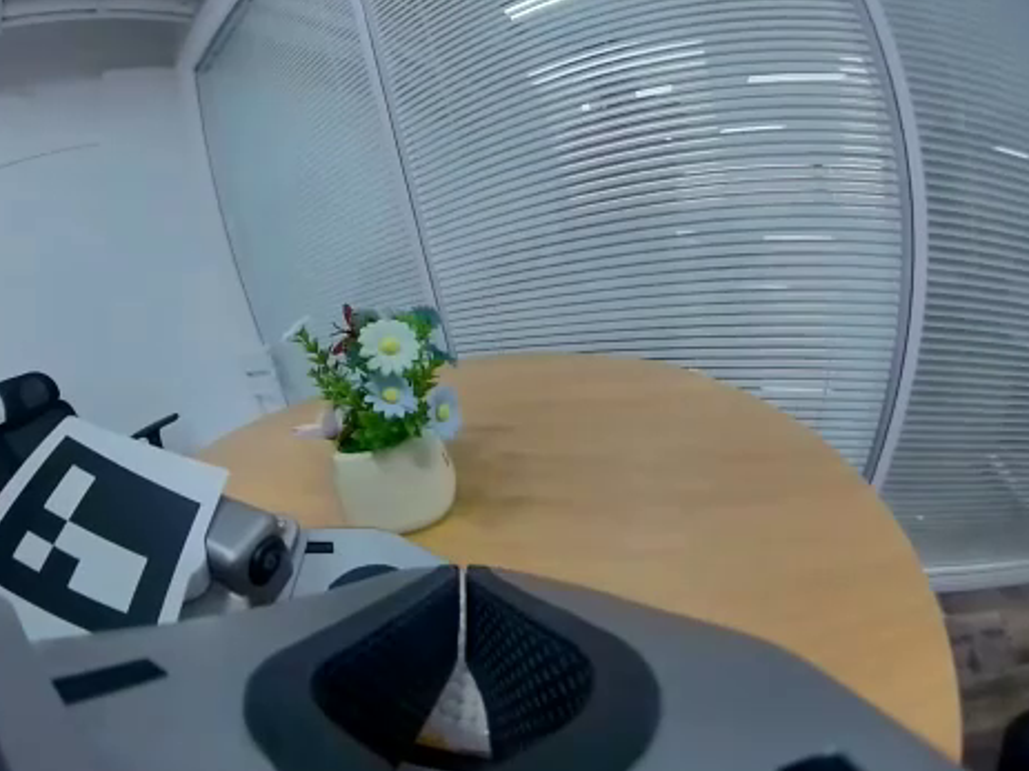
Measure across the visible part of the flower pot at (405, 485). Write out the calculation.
True span ≈ 10.0 cm
Edge pixels: (338, 499), (453, 473)
Span in pixels = √((453 − 338)² + (499 − 473)²) = 118 px
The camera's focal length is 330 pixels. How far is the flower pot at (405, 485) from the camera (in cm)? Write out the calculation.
Depth = focal length × true span / span in pixels = 330 × 10.0 / 118 = 28.0 cm
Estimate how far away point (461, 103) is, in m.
0.632
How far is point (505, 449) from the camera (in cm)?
36.5
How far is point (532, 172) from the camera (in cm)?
64.2
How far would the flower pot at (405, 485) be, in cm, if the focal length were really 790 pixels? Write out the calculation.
Depth = focal length × true span / span in pixels = 790 × 10.0 / 118 = 66.9 cm
